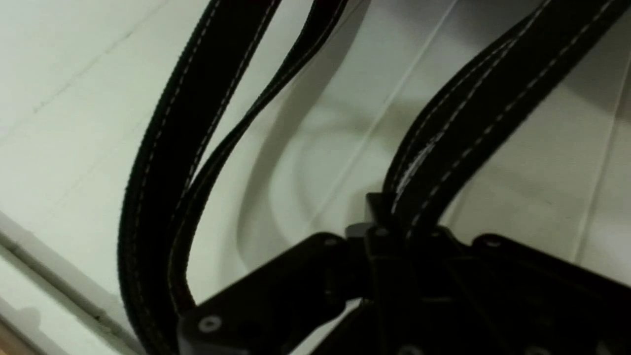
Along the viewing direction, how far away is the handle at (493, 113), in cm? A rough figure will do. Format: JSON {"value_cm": 11}
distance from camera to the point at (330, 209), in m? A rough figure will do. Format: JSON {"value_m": 0.26}
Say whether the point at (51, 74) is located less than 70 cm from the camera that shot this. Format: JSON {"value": true}
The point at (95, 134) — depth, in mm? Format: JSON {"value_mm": 287}
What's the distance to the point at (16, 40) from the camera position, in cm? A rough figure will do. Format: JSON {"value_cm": 33}
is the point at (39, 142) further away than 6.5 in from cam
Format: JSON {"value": true}
